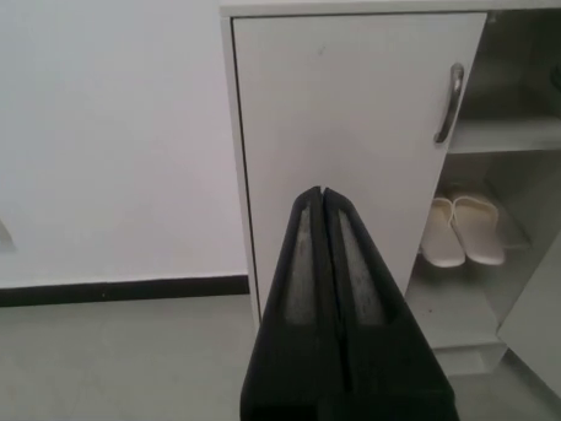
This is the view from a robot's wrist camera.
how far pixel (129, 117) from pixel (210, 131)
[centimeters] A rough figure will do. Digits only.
14
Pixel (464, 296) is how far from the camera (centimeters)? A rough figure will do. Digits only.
86
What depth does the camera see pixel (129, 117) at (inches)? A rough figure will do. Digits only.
28
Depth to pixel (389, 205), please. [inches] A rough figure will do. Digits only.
20
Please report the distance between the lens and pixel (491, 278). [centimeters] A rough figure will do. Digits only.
82
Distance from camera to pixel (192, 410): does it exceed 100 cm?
no
